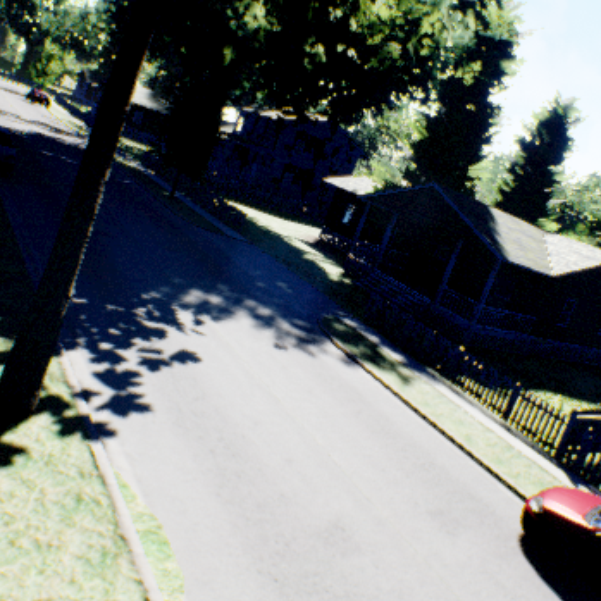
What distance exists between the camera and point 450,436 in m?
14.5

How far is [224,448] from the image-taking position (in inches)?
413

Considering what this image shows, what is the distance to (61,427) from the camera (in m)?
9.28

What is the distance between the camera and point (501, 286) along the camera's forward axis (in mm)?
41080

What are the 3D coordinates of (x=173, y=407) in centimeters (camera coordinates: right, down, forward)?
(-240, 198, 1125)

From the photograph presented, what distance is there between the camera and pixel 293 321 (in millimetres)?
19461

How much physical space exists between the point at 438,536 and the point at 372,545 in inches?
61.3

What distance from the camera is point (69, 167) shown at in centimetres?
3295

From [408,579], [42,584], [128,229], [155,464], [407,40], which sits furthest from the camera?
[407,40]

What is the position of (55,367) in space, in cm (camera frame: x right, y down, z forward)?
(-447, 116, 1093)

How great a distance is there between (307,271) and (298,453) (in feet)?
60.4

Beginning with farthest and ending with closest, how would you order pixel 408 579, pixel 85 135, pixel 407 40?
pixel 85 135 > pixel 407 40 > pixel 408 579

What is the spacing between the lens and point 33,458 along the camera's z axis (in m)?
8.41

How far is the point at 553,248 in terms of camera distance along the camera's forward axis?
3002 centimetres

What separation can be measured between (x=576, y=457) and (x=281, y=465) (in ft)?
30.6

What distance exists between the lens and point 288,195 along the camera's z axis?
5623 centimetres

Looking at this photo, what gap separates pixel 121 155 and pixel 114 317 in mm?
37519

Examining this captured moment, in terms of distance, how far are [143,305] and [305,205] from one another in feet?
127

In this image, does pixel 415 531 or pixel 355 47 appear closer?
pixel 415 531

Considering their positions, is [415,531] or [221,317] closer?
[415,531]

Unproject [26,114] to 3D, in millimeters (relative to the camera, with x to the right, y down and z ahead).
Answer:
(-25363, -17620, 52347)

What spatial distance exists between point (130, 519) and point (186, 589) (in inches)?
48.6
